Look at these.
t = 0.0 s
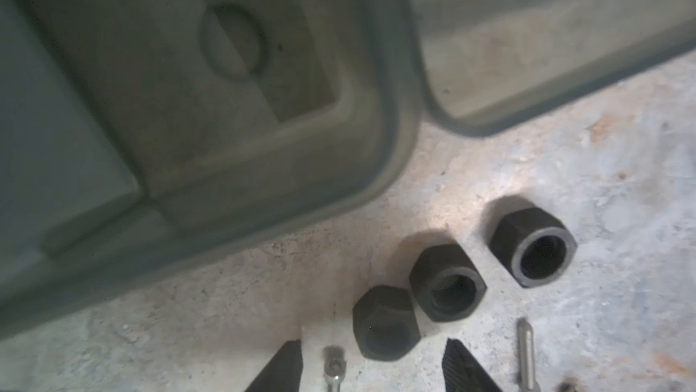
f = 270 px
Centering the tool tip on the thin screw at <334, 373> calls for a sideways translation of 1.5 centimeters to the left.
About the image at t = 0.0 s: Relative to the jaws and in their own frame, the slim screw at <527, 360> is 6.2 centimeters to the right, 1.8 centimeters down and 0.8 centimeters forward.
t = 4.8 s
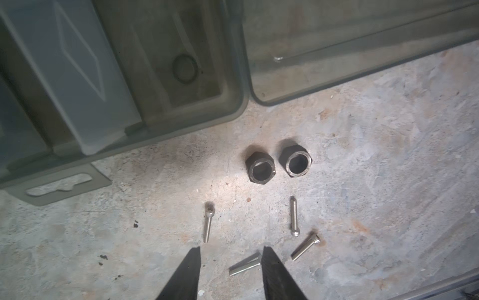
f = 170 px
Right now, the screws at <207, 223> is 6.1 centimeters from the gripper tips.
